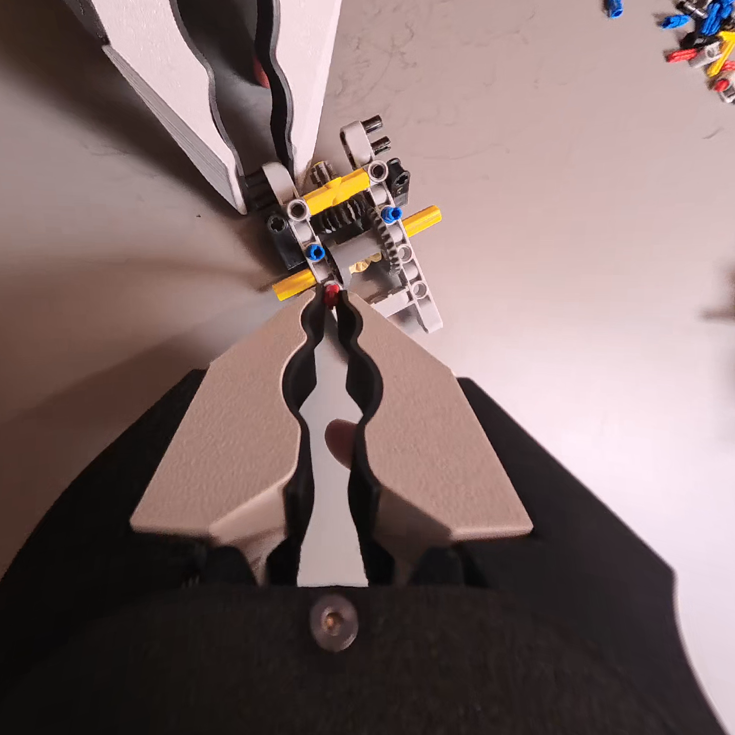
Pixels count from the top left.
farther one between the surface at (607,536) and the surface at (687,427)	The surface at (687,427).
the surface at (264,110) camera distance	15.6 cm.
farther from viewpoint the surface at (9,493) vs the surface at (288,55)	The surface at (9,493).
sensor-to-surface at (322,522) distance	17.9 cm.
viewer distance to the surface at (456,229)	18.8 cm.
